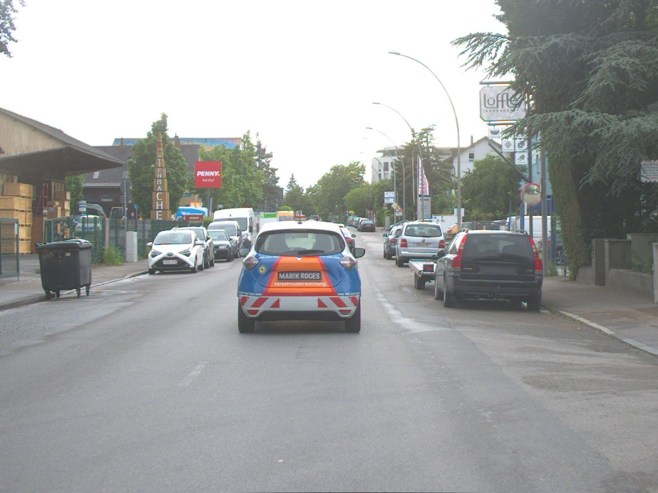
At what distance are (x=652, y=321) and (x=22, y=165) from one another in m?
54.8

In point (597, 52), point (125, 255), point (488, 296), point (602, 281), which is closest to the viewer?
point (488, 296)

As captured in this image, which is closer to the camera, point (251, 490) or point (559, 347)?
point (251, 490)

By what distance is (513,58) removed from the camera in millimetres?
28738

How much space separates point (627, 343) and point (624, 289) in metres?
11.4

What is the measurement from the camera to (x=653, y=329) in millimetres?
20765

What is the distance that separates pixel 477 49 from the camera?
91.4ft

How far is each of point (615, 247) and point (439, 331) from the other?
1344cm

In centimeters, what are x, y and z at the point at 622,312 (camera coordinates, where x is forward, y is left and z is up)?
(2461, -514, -114)

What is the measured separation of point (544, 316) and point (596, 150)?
535cm

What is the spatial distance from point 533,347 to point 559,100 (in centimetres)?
1238

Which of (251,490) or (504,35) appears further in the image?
(504,35)

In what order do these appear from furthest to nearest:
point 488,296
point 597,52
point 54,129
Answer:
point 54,129
point 597,52
point 488,296

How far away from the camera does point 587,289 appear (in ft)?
105

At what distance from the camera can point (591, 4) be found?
3246cm

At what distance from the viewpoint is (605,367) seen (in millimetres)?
15962

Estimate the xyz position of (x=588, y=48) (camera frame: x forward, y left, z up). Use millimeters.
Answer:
(28107, -5198, 3936)

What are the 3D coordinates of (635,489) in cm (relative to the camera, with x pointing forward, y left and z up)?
(819, -179, -141)

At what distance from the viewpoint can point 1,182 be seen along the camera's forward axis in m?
65.1

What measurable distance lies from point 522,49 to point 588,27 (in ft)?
15.0

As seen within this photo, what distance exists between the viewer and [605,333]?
20.8m

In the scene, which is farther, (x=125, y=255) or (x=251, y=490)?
(x=125, y=255)

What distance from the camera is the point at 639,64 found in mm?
25164
